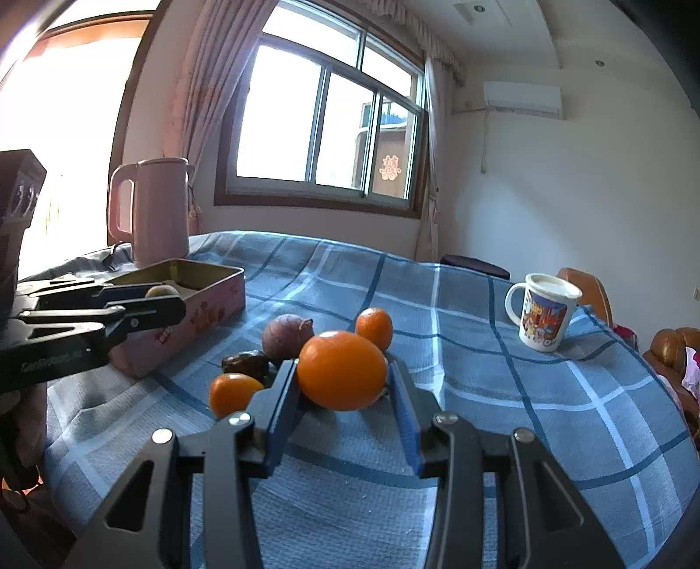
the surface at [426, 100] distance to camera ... 1.91 meters
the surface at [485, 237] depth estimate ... 2.25 meters
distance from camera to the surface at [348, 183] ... 1.85 meters
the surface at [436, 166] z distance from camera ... 2.14 meters
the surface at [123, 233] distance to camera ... 0.42 meters
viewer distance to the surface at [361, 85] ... 1.53 meters
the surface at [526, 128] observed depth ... 1.64 meters
